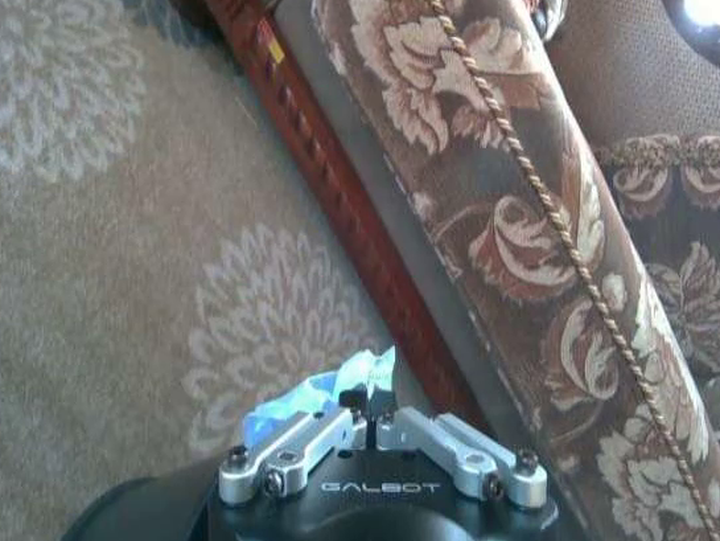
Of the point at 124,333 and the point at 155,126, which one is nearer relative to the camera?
the point at 124,333

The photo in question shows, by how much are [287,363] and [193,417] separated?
178 mm

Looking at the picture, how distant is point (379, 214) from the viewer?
744 mm

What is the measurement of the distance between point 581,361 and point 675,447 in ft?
0.598

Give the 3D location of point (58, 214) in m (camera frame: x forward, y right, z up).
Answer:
(0.508, -0.367, 0.051)

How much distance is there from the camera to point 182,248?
0.623 m

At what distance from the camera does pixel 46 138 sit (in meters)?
0.522

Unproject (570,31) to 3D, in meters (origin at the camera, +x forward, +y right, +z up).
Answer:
(1.160, 0.563, 0.482)

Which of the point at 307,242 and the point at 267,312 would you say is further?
the point at 307,242

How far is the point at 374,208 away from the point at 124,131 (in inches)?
15.54

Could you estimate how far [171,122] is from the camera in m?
0.670

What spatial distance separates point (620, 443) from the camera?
0.663 meters

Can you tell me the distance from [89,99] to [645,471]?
0.910 metres

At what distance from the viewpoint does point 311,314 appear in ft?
2.566

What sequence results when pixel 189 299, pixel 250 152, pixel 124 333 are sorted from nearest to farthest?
pixel 124 333 < pixel 189 299 < pixel 250 152

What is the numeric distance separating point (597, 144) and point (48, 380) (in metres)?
1.242

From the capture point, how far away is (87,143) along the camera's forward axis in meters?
0.560

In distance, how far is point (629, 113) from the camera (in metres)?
1.212

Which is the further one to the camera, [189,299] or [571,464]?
[571,464]

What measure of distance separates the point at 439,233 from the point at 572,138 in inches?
7.93

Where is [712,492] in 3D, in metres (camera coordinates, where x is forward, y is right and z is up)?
(0.692, 0.548, -0.259)

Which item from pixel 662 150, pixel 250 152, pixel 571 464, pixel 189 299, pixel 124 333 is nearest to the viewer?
pixel 124 333

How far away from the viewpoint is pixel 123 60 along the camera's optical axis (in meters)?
0.635
